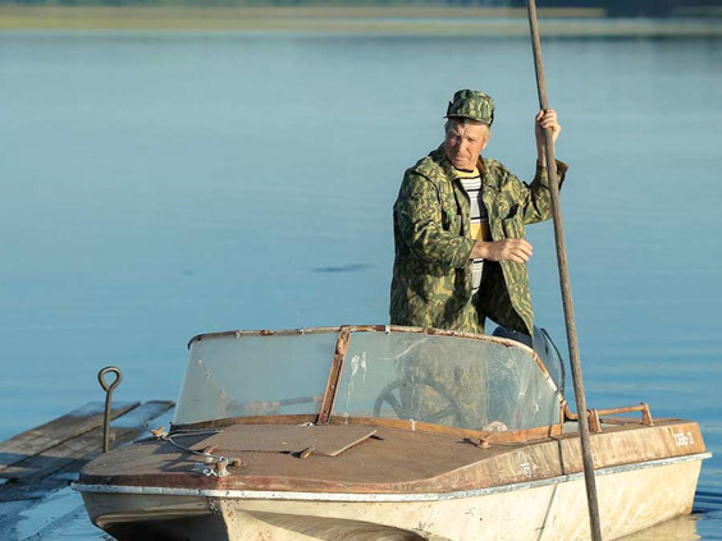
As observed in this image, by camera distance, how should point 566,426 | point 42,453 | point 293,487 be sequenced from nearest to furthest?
point 293,487
point 566,426
point 42,453

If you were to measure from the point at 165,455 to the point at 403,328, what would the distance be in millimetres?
1531

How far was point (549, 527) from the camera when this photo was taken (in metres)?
21.1

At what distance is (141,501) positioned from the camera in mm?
18630

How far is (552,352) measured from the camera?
21981 mm

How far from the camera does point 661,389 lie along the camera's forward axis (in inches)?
1240

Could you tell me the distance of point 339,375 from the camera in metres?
20.2

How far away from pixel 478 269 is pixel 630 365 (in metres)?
12.3

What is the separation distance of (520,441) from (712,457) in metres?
6.60

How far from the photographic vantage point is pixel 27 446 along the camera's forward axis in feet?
88.1

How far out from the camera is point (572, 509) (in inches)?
840

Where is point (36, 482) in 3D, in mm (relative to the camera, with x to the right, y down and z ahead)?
(-2066, 1353, 24987)

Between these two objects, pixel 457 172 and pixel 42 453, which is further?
pixel 42 453

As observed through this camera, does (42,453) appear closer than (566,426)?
No

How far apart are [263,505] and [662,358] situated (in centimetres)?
1610

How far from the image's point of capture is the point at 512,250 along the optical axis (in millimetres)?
20572

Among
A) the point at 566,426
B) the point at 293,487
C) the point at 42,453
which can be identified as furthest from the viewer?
the point at 42,453

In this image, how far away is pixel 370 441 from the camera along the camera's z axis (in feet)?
64.2

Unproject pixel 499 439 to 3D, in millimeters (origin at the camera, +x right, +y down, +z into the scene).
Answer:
(726, 883, 20443)

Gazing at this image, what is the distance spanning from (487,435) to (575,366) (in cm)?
83

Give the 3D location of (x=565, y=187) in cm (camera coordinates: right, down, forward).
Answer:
(327, -133, 6256)

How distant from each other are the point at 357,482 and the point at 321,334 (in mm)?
2021
